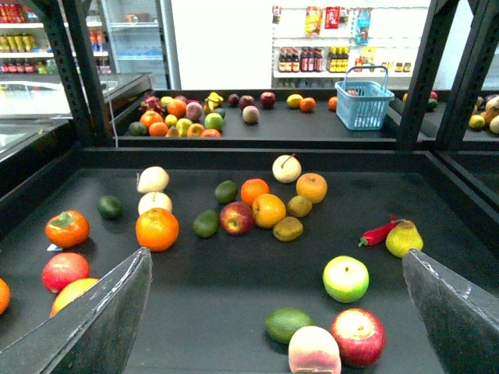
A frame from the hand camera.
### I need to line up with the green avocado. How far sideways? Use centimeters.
Right 5.5cm

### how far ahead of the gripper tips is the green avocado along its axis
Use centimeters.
About 24.8cm

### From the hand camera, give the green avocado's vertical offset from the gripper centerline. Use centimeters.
Down 36.8cm

